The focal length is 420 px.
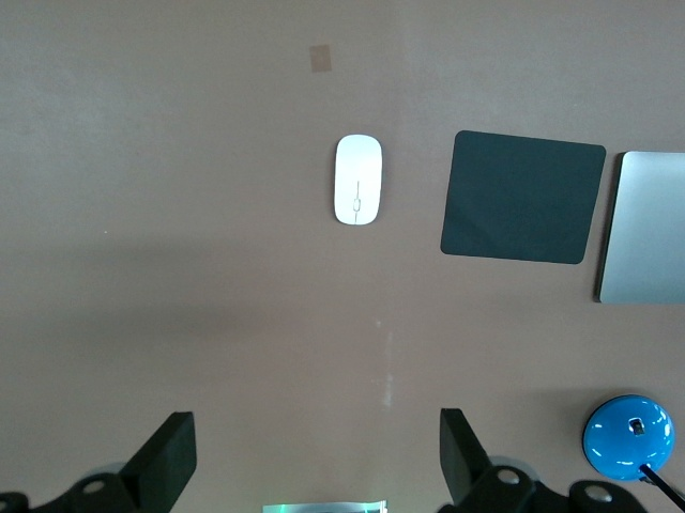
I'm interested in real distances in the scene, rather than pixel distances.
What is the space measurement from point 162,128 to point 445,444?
0.50 metres

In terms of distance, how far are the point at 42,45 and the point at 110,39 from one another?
7.7 centimetres

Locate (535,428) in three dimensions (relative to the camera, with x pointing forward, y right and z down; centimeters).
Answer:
(63.6, 29.3, 25.8)

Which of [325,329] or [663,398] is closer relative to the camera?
[325,329]

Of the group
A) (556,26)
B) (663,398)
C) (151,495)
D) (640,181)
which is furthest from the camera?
(663,398)

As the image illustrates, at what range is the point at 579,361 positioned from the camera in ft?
2.02

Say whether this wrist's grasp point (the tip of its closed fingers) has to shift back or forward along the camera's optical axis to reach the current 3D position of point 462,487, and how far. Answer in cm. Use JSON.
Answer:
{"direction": "back", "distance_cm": 4.5}

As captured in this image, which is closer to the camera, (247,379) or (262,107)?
(262,107)

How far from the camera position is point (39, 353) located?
0.56m

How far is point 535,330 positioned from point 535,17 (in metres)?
0.41

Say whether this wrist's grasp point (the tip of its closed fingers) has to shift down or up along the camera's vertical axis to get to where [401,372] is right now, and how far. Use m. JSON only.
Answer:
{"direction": "down", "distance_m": 0.099}

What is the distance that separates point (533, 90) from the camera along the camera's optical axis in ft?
1.72

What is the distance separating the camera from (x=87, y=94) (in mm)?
489

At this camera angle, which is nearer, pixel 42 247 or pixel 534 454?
pixel 42 247

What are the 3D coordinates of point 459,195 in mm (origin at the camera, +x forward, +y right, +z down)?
(548, 150, -88)

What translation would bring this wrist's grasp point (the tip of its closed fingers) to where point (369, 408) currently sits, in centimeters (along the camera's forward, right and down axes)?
(44.5, 4.6, 15.5)

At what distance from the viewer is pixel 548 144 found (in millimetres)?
541

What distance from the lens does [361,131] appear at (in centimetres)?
52.1

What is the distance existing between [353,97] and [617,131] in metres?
0.35

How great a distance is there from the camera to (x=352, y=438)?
0.62 m

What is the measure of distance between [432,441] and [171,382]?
0.40m

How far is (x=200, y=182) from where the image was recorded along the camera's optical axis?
20.50 inches

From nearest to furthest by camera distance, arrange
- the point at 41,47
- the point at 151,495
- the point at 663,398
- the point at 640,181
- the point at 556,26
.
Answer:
the point at 151,495 → the point at 41,47 → the point at 556,26 → the point at 640,181 → the point at 663,398

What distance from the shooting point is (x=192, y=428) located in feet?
0.49

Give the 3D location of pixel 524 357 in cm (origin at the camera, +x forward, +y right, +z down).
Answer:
(60.8, 26.4, 14.2)

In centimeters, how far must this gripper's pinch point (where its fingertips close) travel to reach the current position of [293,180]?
40.4

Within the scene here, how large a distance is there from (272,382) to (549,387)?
1.357 ft
